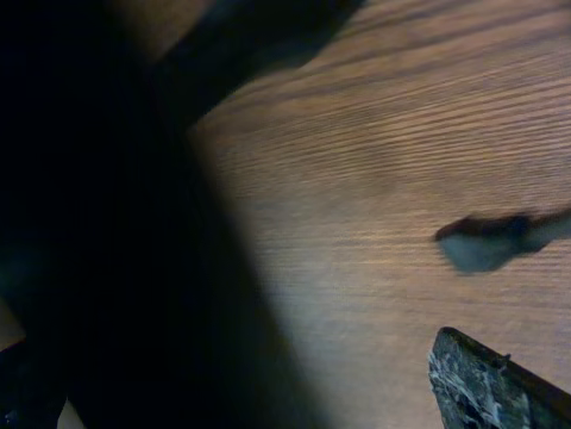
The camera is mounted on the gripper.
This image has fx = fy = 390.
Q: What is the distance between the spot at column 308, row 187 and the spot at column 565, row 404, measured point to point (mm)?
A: 140mm
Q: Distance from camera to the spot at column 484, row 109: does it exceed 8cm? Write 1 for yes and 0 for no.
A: 1
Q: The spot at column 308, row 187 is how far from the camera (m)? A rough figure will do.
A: 0.19m
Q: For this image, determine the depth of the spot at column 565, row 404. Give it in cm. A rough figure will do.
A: 7cm
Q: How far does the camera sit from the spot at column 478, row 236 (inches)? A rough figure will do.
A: 6in
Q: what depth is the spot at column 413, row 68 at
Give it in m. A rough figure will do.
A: 0.16m
